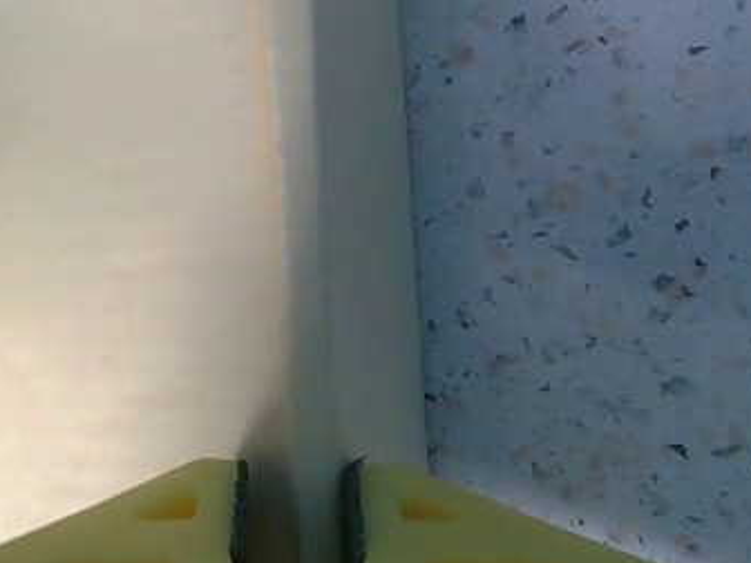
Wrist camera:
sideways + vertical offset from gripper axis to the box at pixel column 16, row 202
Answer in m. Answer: The in-plane displacement from the gripper axis to the box at pixel column 16, row 202 amounts to 0.034 m to the left and 0.024 m up.
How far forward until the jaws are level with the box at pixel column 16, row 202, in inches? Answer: The gripper's remaining advance to be level with the box at pixel column 16, row 202 is 1.0 in.
